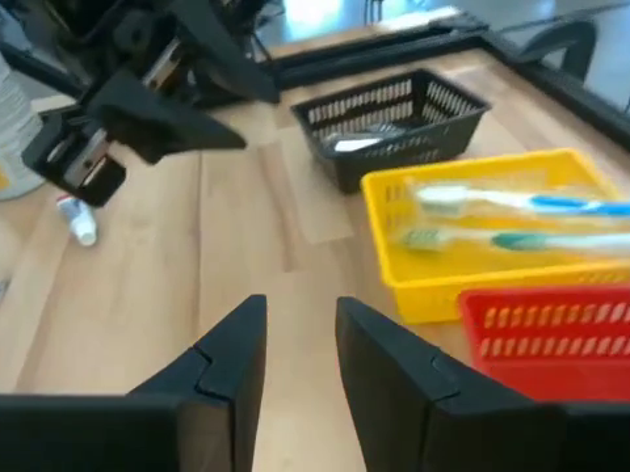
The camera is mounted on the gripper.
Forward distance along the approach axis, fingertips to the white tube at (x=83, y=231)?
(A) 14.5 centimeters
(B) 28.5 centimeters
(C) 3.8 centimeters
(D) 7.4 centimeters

B

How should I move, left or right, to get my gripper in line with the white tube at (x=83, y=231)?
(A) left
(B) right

A

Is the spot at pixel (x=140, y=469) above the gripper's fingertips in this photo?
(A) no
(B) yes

A

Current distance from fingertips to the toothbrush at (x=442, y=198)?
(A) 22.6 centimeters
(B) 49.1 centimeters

A

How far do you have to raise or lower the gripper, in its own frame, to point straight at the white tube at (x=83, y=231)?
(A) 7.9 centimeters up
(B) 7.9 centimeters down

B

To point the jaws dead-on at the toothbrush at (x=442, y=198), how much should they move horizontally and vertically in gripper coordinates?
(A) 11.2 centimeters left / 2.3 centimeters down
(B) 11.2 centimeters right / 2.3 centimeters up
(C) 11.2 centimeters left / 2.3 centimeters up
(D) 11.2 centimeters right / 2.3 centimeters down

D

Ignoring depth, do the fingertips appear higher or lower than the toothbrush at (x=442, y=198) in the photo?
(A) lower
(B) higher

A

